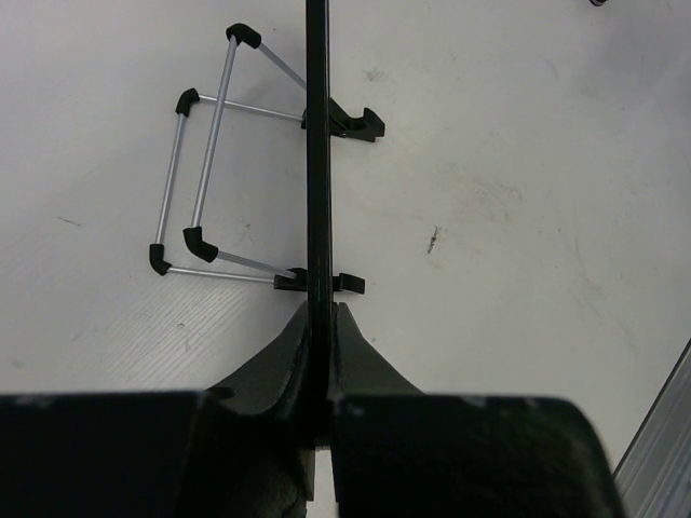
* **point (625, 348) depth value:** 17 inches.
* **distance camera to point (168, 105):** 14 inches.
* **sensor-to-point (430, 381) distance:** 15 inches.
